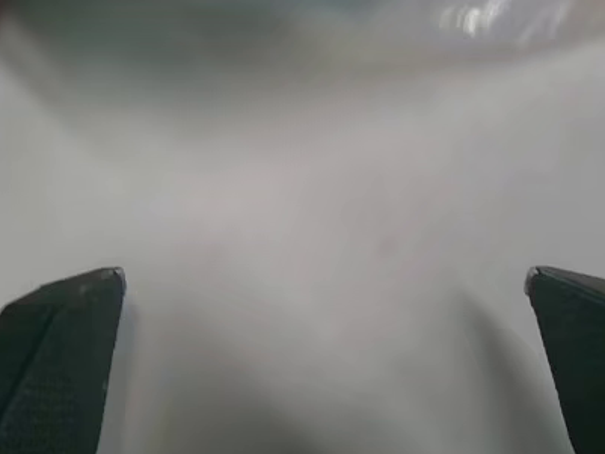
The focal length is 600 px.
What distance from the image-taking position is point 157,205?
0.132 metres

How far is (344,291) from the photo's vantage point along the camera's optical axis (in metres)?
0.120

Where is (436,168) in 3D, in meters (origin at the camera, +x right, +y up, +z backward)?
(0.032, 0.014, -0.146)

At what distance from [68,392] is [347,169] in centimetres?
8.8

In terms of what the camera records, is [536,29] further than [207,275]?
Yes

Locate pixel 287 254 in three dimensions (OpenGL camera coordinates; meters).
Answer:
(-0.003, -0.006, -0.125)

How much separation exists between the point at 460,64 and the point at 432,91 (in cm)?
1.7

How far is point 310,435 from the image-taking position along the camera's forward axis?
0.099 meters

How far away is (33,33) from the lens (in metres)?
0.174

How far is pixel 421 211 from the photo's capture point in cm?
13.6

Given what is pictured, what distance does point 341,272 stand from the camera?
12.3cm

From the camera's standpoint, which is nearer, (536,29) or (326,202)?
(326,202)

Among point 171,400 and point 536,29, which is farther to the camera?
point 536,29

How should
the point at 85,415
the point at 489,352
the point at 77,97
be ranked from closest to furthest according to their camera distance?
the point at 85,415
the point at 489,352
the point at 77,97

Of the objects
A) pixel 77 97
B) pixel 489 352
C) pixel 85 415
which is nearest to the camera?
pixel 85 415

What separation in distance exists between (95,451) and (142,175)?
0.068 meters

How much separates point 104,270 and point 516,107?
0.389 ft

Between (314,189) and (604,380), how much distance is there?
0.076 metres

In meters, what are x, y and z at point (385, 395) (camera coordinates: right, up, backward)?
(0.015, -0.030, -0.105)

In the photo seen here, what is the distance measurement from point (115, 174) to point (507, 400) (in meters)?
0.096

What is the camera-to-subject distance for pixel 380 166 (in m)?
0.145

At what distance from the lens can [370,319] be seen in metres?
0.116

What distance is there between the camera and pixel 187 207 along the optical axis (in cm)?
13.2
